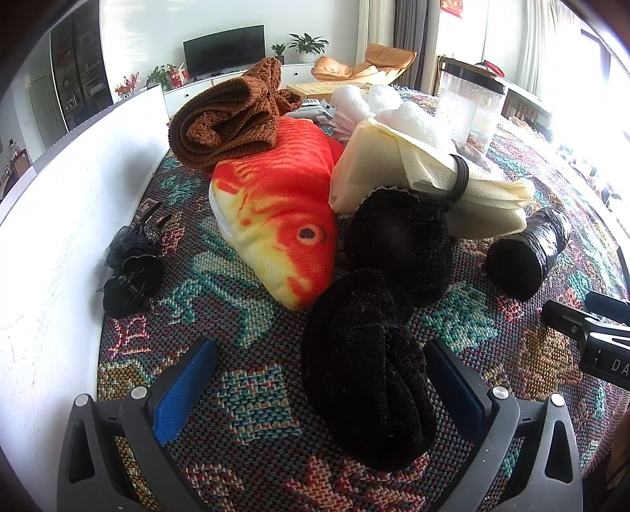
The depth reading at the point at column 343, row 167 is 10.9 cm.
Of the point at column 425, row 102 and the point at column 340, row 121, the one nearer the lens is the point at column 340, row 121.
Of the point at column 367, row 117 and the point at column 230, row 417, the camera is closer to the point at column 230, row 417.
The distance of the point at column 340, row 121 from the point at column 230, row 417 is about 24.1 cm.
